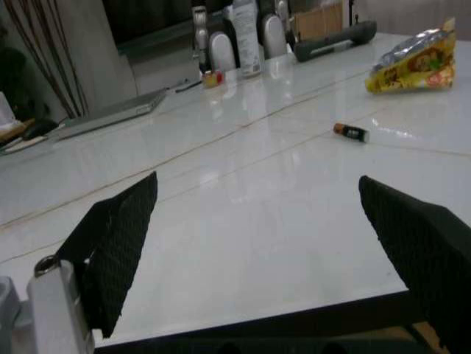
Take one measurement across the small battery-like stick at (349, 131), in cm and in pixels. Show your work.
True span ≈ 4.0 cm
Edges: (334, 127), (367, 136)
Apparent span = √((367 − 334)² + (136 − 127)²) = 34 px
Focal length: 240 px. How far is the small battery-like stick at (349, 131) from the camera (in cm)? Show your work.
Distance from the camera = focal length × true span ÷ apparent span = 240 × 4.0 ÷ 34 = 28.2 cm
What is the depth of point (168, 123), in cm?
52.8
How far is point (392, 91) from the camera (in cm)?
35.0
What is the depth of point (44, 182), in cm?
44.1
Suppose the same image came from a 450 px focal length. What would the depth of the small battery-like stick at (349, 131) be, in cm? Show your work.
Distance from the camera = focal length × true span ÷ apparent span = 450 × 4.0 ÷ 34 = 52.9 cm
